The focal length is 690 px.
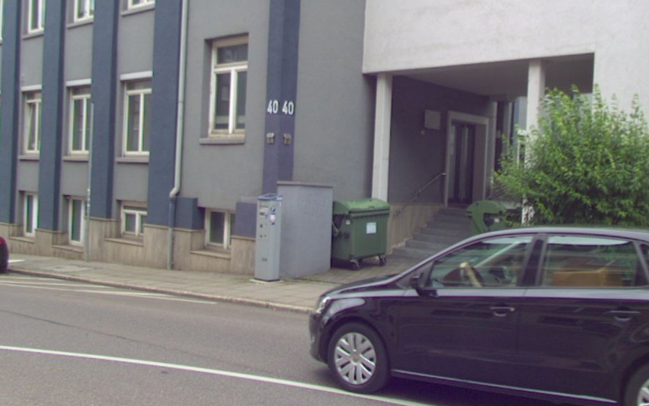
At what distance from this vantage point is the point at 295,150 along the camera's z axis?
1475 centimetres

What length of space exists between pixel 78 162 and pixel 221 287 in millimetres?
8797

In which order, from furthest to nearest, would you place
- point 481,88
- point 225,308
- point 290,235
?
point 481,88, point 290,235, point 225,308

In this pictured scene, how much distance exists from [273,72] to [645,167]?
7.70 meters

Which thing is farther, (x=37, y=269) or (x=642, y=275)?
(x=37, y=269)

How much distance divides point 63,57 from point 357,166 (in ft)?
33.3

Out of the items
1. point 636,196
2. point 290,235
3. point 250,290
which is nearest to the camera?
point 636,196

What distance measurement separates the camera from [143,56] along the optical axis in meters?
17.8

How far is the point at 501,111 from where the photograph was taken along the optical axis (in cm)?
2016

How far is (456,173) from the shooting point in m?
19.9

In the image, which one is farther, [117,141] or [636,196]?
[117,141]

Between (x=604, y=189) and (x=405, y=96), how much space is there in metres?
8.60

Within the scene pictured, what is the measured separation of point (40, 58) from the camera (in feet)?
71.6

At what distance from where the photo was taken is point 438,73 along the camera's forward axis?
16.7m

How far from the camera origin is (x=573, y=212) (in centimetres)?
996

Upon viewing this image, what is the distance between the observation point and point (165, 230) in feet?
55.4

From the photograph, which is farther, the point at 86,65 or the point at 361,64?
the point at 86,65

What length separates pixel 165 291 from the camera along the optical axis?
13245 mm

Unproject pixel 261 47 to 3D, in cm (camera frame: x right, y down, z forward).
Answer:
(-133, -324, 1482)

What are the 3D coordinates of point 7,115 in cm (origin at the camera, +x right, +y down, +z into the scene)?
(-1033, -277, 2294)

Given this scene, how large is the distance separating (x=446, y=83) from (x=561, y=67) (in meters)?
3.66

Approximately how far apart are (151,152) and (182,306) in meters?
6.73

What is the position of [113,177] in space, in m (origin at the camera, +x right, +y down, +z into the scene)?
(-5.65, -0.67, 18.82)
